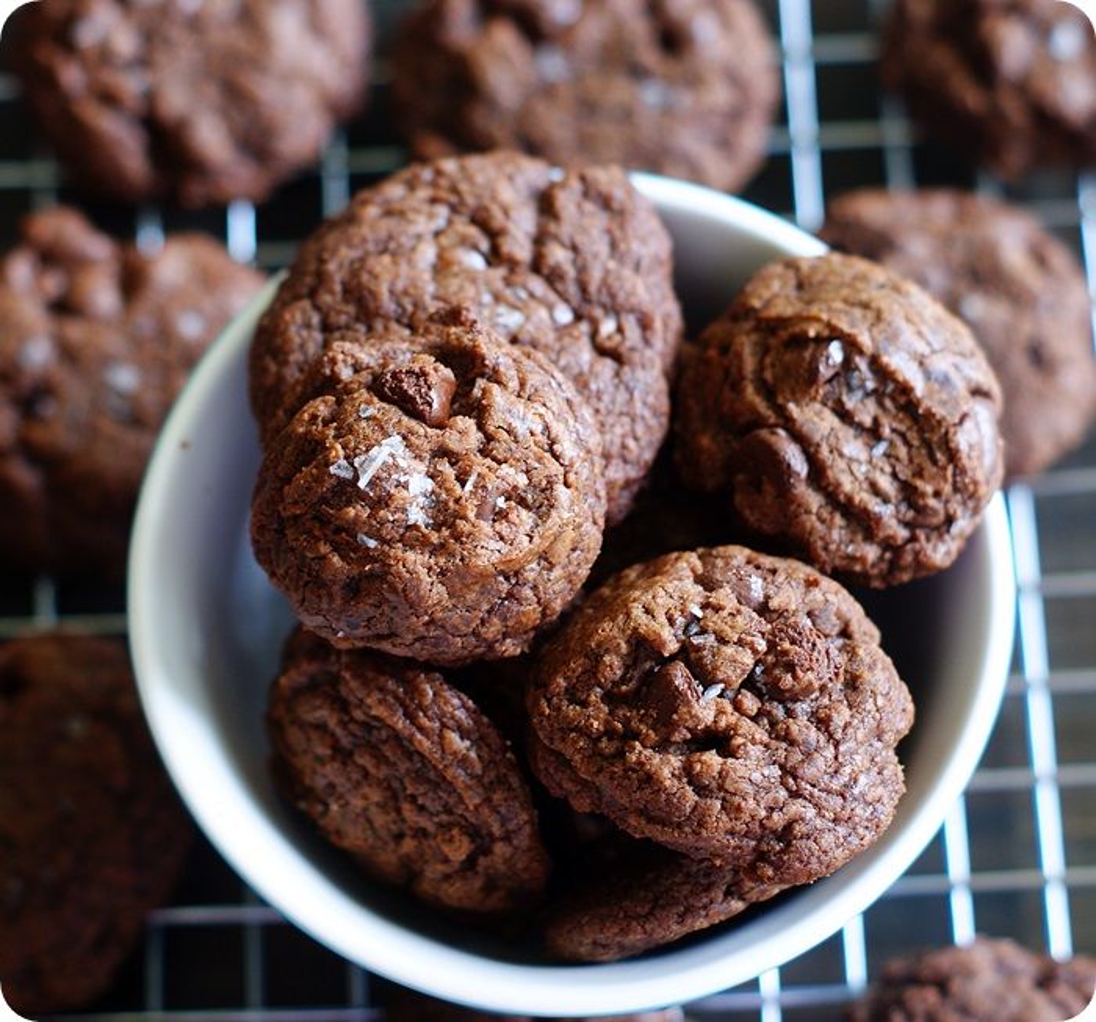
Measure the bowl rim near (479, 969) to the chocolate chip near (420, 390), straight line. 9.1 centimeters
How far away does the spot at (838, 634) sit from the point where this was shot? 31.3 centimeters
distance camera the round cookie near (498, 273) 33.3 centimeters
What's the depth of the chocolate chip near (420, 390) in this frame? 30.3 centimeters
